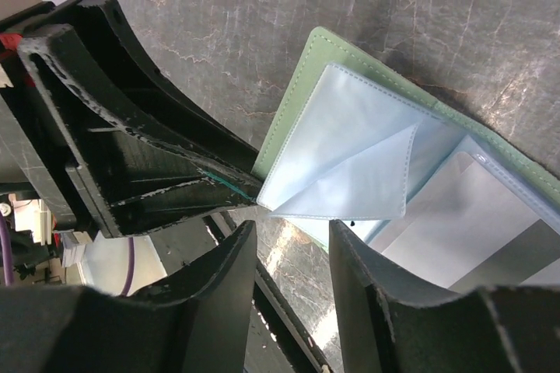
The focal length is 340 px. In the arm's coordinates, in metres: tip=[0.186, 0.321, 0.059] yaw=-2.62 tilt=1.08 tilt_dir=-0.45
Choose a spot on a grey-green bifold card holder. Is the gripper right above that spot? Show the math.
Grey-green bifold card holder: at (490, 224)
Spot straight below the gripper: (360, 214)
Offset right in the image ≈ 0.065 m
Offset up in the image ≈ 0.003 m
Image right, in the arm's axes = (cos(yaw), sin(yaw)) = (cos(-2.62), sin(-2.62)) = (-0.867, -0.498)
Image up, in the arm's axes = (-sin(yaw), cos(yaw)) = (0.498, -0.867)
Move = offset right × image right + offset up × image up = 0.065 × (-0.867, -0.498) + 0.003 × (0.498, -0.867) = (-0.055, -0.035) m
Target = tip + move = (0.186, 0.321) + (-0.055, -0.035) = (0.131, 0.286) m
Distance to move = √((-0.055)² + (-0.035)²) = 0.065 m
Lined up (within 0.02 m)? 0.065 ≥ 0.02, so no
